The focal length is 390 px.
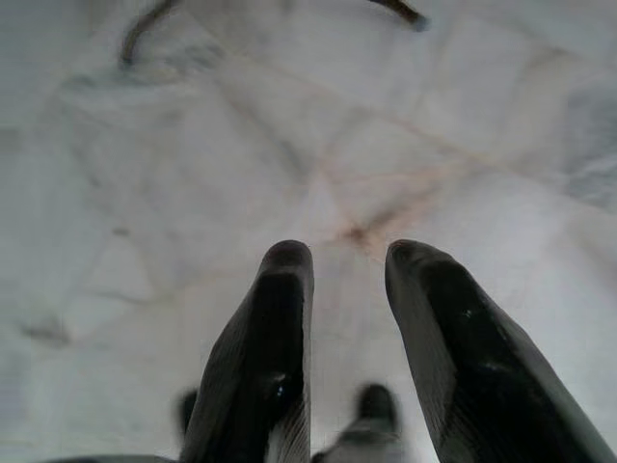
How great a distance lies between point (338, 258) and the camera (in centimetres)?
66.4

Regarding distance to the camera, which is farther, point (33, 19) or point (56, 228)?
point (33, 19)

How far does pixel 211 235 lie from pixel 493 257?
1.640 ft

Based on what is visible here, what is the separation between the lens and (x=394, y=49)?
2.596 feet

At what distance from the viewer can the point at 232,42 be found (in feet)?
2.72

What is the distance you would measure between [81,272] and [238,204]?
35.6 cm

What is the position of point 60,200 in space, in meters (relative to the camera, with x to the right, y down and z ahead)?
(-0.529, -0.064, 0.823)

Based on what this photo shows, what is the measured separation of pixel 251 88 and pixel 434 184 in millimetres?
419

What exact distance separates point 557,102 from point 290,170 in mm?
538

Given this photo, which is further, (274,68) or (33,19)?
(33,19)

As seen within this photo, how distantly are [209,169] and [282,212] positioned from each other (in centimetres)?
18.6

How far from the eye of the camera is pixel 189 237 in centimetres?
76.1

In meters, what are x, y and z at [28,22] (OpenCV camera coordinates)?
(-0.673, -0.498, 0.931)

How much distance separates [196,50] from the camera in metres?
0.84

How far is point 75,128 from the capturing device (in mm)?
846

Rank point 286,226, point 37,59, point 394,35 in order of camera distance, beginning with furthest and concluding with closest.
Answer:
1. point 37,59
2. point 394,35
3. point 286,226

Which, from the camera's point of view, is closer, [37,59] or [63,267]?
[63,267]

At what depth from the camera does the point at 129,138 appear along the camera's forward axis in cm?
82.0

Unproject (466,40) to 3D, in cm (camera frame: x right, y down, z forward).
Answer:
(32.2, -39.0, 79.5)

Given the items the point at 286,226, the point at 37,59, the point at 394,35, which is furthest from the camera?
the point at 37,59

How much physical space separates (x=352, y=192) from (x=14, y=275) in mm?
722

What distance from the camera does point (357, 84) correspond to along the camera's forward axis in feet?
2.56

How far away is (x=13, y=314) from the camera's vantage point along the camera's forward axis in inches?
31.51
